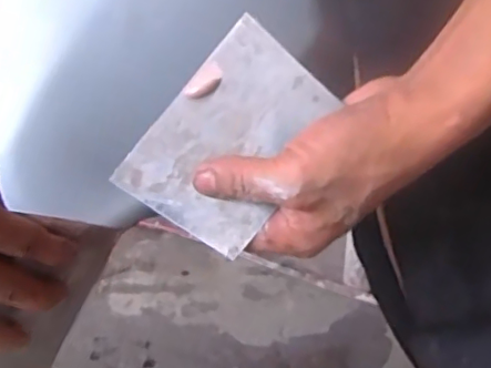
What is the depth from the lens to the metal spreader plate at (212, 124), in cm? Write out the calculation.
Opposite edges: (298, 61), (168, 221)
True size parallel to the image plane: about 11.7 cm
Size in pixels = sqrt((298 - 168)^2 + (221 - 61)^2) = 206 px
Focal length: about 620 px
Depth = focal length * true size / size in pixels = 620 * 11.7 / 206 = 35.2 cm
